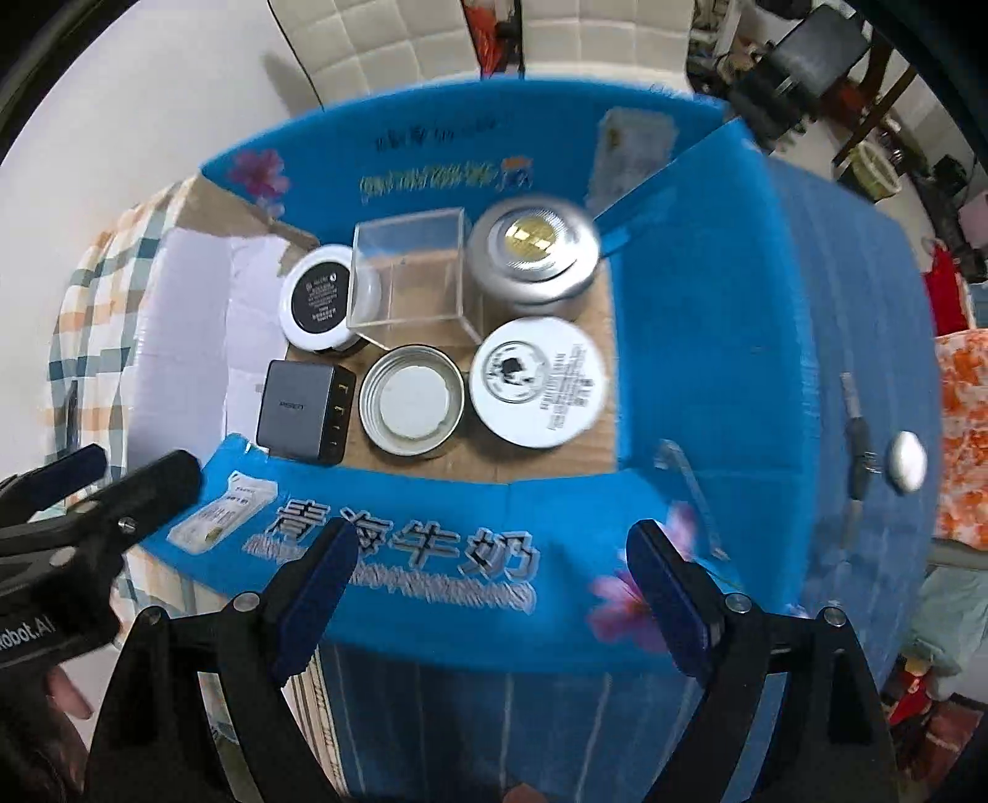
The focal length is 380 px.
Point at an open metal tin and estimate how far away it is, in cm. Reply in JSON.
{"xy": [412, 400], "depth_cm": 19.1}
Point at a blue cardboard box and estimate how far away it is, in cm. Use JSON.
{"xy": [680, 297], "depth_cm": 16.4}
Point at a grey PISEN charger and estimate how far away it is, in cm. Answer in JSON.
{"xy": [303, 411], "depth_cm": 19.8}
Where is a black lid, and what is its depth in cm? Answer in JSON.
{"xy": [320, 298], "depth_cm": 20.7}
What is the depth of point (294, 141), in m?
0.153
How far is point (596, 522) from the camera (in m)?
0.171
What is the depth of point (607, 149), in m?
0.153
